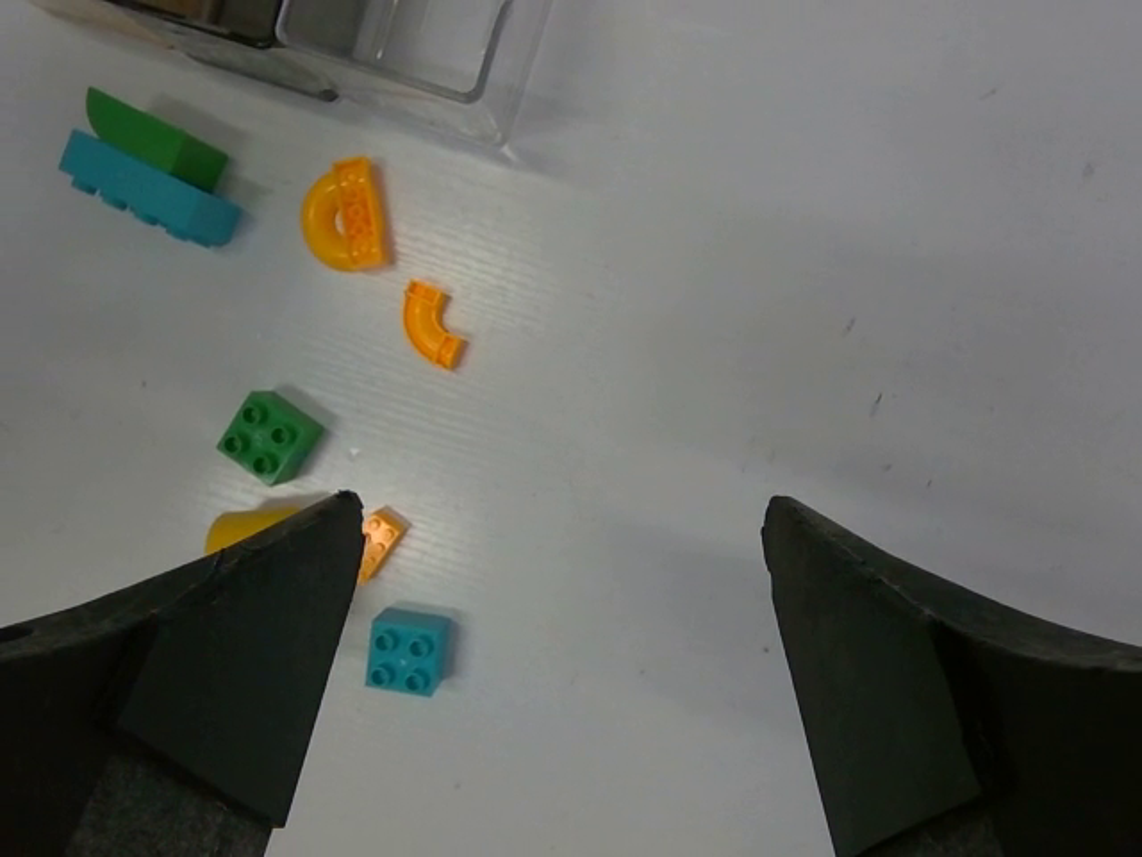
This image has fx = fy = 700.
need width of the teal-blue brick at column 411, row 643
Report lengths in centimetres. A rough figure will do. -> 4
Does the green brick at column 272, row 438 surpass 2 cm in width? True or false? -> True
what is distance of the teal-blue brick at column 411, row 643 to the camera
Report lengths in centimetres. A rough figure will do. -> 31
